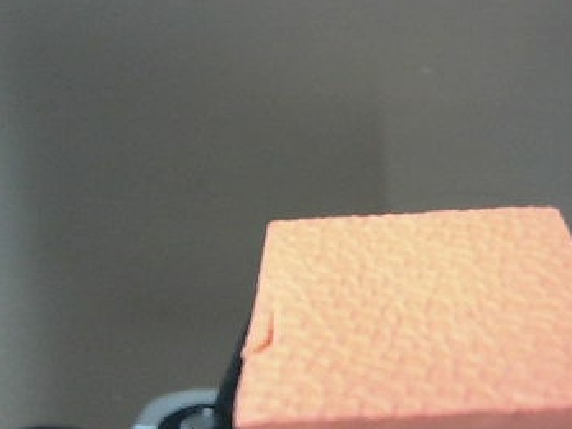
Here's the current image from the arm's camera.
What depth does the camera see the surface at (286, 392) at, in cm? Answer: Depth: 12.1cm.
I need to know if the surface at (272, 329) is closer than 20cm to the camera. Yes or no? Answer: yes
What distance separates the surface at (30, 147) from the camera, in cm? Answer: About 19.0cm from the camera.
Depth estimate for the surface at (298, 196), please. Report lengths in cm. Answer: Looks like 19.0cm.
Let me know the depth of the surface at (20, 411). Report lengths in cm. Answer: 22.1cm from the camera.
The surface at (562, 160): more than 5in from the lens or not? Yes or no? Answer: yes
